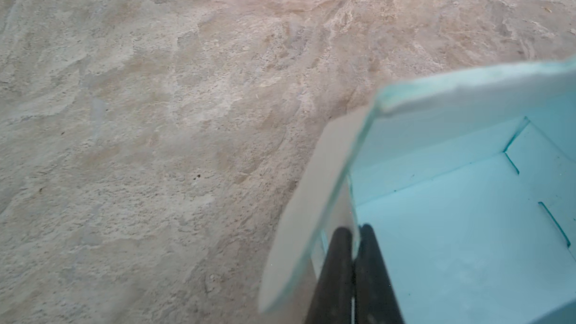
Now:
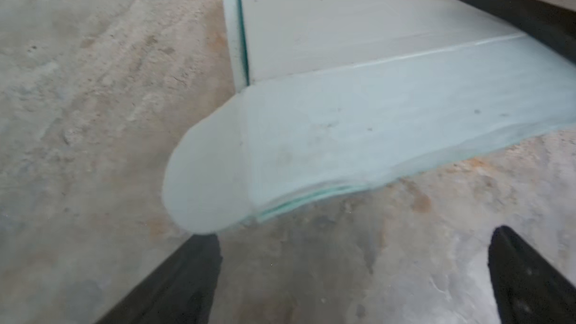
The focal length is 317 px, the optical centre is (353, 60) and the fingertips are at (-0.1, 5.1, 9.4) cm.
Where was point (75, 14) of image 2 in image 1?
[235, 147]
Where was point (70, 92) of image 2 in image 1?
[218, 231]
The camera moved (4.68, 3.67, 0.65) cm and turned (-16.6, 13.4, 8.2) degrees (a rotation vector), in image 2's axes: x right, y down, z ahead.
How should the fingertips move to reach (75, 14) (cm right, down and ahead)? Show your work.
In image 1: (235, 147)
Lens distortion: small
Corrected for the turn = (235, 147) rotated by (16.6, -13.4, -8.2) degrees = (157, 80)
Disparity in x = 157 - 75 = 82 px
Pixels from centre = 157 - 353 = -196 px
Depth = (focal length × move right - pixels from centre × move ahead) / disparity = (317 × 4.68 - (-196) × 0.65) / 82 = (1483.56 - (-127.4)) / 82 = 1610.96 / 82 = 19.6 cm
Right of the camera = (x - centre x) × depth / focal length = (75 - 353) × 19.6 / 317 = -17.2 cm
Down from the camera = (y - centre y) × depth / focal length = (14 - 60) × 19.6 / 317 = -2.8 cm
From the fingertips = (right, down, depth) - fingertips = (-17.2, -2.8, 19.6) - (-0.1, 5.1, 9.4) = (-17.1, -7.9, 10.2) cm
If I closed now, would that point be between the fingertips? no
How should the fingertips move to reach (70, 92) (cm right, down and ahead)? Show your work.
In image 1: (218, 231)
Lens distortion: small
Corrected for the turn = (218, 231) rotated by (16.6, -13.4, -8.2) degrees = (163, 161)
Disparity in x = 163 - 70 = 93 px
Pixels from centre = 163 - 353 = -190 px
Depth = (focal length × move right - pixels from centre × move ahead) / disparity = (317 × 4.68 - (-190) × 0.65) / 93 = (1483.56 - (-123.5)) / 93 = 1607.06 / 93 = 17.3 cm
Right of the camera = (x - centre x) × depth / focal length = (70 - 353) × 17.3 / 317 = -15.4 cm
Down from the camera = (y - centre y) × depth / focal length = (92 - 60) × 17.3 / 317 = 1.7 cm
From the fingertips = (right, down, depth) - fingertips = (-15.4, 1.7, 17.3) - (-0.1, 5.1, 9.4) = (-15.3, -3.4, 7.9) cm
If I closed now, would that point be between the fingertips? no
